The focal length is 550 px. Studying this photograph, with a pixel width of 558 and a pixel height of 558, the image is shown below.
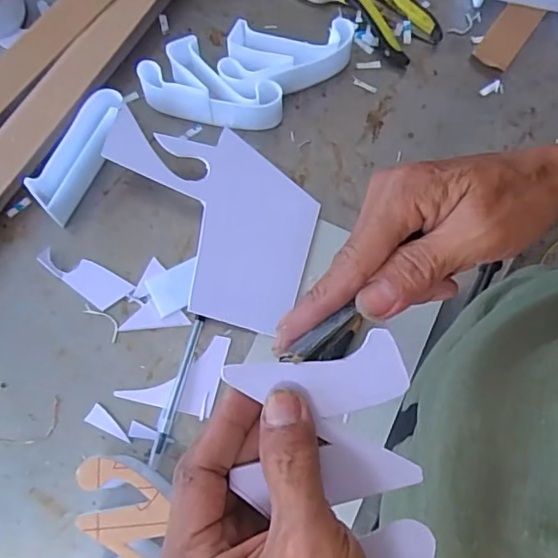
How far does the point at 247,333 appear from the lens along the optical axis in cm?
49.3

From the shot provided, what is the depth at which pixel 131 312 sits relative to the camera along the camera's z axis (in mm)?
495

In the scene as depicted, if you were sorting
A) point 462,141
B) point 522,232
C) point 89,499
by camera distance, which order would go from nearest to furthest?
1. point 522,232
2. point 89,499
3. point 462,141

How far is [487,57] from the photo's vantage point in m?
0.578

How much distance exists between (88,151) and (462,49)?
40.2 centimetres

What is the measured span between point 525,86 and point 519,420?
434 mm

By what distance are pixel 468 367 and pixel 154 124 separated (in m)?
0.390

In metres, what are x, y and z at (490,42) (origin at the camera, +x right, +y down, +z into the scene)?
(0.223, -0.249, 0.583)

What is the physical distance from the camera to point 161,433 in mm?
455

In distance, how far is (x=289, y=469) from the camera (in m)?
0.218

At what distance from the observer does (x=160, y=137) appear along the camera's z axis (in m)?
0.510

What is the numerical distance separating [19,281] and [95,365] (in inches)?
4.26

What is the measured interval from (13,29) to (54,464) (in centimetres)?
44.4

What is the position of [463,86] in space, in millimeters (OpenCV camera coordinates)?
(194, -202, 580)

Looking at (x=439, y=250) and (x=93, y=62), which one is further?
(x=93, y=62)

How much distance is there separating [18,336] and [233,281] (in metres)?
0.196

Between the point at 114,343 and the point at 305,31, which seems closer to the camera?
the point at 114,343

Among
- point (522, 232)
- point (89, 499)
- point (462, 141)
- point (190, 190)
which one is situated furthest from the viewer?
point (462, 141)

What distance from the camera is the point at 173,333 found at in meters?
0.491

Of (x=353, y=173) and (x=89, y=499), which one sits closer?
(x=89, y=499)

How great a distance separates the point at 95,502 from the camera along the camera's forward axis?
1.488ft

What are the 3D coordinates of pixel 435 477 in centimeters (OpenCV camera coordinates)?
(8.9, 11.3, 31.6)

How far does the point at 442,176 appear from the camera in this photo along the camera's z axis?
253mm
